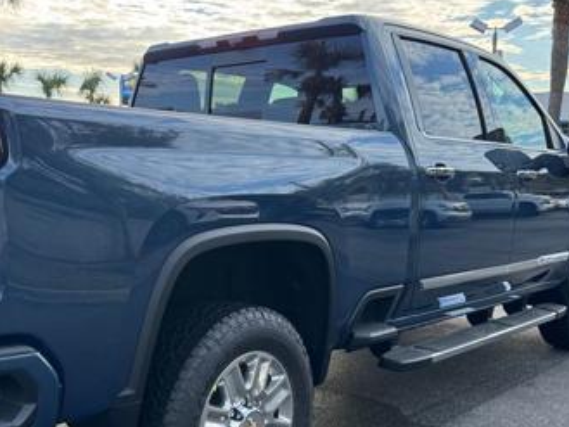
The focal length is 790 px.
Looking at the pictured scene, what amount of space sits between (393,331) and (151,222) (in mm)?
1651

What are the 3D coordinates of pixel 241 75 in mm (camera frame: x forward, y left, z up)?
(4356, 238, 738)

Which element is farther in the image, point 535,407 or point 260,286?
point 535,407

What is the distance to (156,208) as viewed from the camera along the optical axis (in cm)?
247

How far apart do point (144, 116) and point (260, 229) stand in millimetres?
616

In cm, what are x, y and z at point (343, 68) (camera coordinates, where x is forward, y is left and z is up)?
(394, -27, 69)

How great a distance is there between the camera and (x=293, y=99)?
411cm

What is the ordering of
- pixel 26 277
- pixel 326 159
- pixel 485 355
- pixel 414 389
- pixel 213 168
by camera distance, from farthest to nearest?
pixel 485 355 > pixel 414 389 > pixel 326 159 > pixel 213 168 > pixel 26 277

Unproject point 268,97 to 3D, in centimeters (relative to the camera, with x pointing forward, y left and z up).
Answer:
(421, 9, 60)

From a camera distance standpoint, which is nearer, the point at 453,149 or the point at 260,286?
the point at 260,286

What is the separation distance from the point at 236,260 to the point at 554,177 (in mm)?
2823

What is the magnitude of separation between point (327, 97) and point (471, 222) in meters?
0.99

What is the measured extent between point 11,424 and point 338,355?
3.81 meters

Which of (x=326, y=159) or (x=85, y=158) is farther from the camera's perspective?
(x=326, y=159)

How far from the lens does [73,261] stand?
2238 mm

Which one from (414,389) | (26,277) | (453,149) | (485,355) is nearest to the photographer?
(26,277)

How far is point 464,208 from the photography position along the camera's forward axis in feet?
13.6

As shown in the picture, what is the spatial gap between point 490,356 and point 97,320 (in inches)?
163

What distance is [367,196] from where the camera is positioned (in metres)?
3.45

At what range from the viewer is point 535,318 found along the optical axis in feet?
16.3

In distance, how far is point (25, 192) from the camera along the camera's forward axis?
2.11m

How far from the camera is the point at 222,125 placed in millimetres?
2806

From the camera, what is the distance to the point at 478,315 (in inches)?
252
